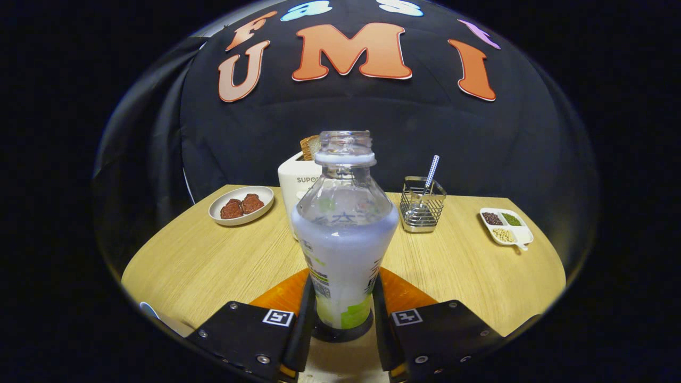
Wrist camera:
What depth does the camera see the juice bottle at (345,234) at? No need to be exact.
=> 7cm
Tell me if pixel (332,92) is beyond 60cm from the camera. Return a boolean.
=> false
How far from the camera would you say the orange coaster at (404,292) is? No need to be exact.
=> 9cm
